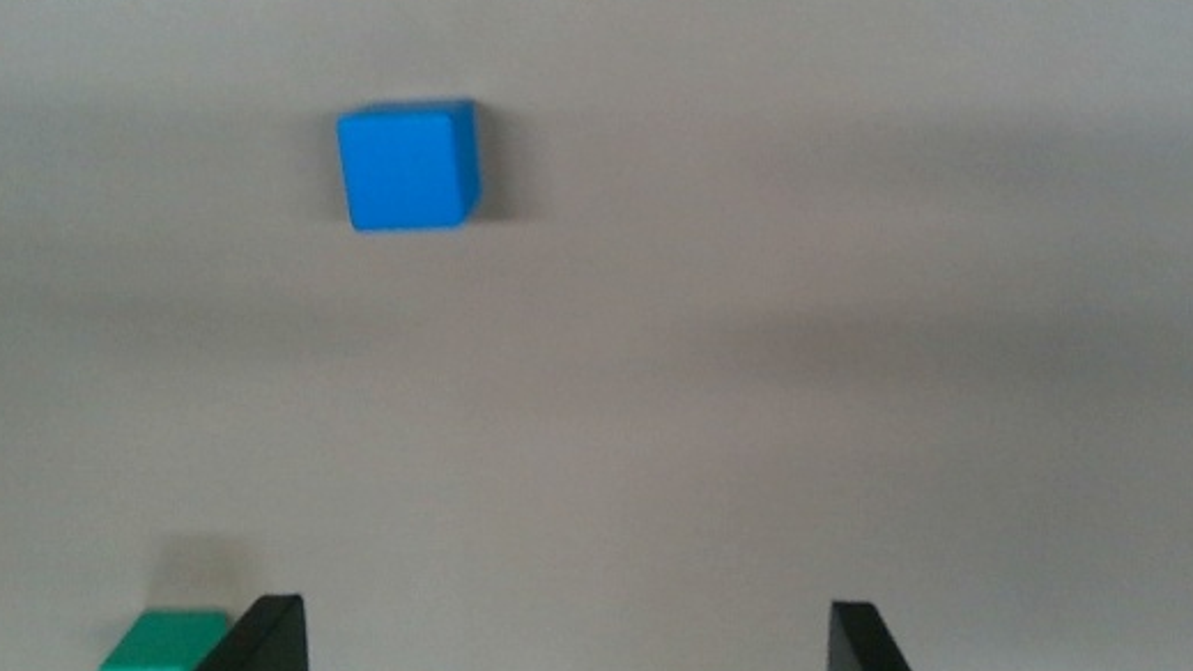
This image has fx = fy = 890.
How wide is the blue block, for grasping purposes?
About 63 mm
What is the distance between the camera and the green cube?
About 486 mm
